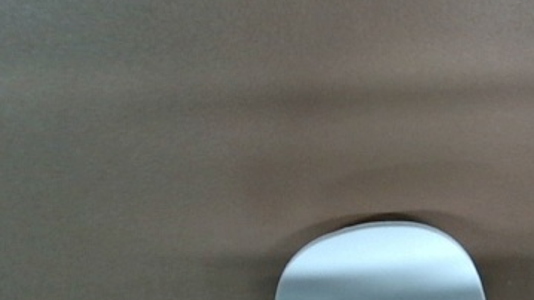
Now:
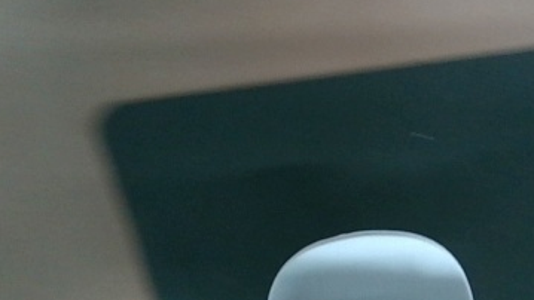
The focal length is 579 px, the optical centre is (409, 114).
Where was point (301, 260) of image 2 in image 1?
moved
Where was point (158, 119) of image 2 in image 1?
out of view
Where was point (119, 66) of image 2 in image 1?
out of view
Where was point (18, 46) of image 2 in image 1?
out of view
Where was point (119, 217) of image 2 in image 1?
out of view
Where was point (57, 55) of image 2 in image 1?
out of view
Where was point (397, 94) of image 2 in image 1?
out of view
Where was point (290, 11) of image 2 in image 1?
out of view
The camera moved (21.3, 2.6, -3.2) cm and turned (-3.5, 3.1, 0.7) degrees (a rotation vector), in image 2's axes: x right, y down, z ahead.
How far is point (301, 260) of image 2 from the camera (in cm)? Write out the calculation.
In image 1: it moved, so can't triangulate
Depth ≈ 15.8 cm
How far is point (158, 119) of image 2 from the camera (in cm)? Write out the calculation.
In image 1: out of view, so can't triangulate
Depth ≈ 21.1 cm
